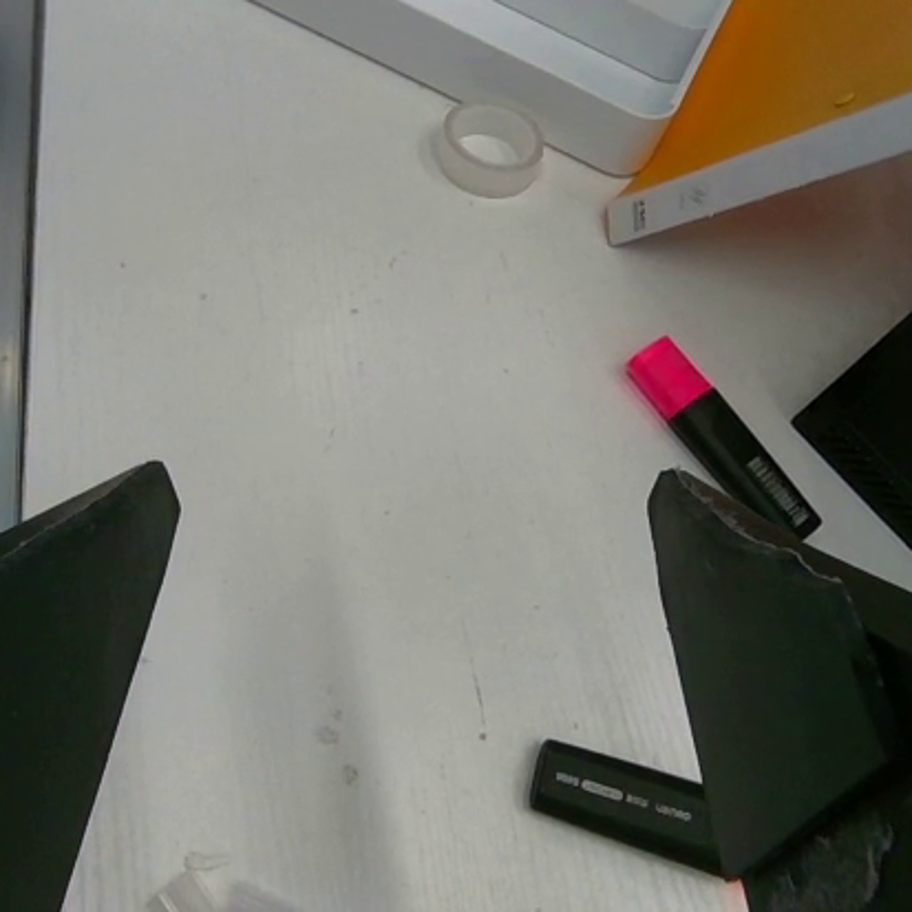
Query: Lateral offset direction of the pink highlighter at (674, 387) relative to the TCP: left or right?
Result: right
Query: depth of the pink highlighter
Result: 37.7 centimetres
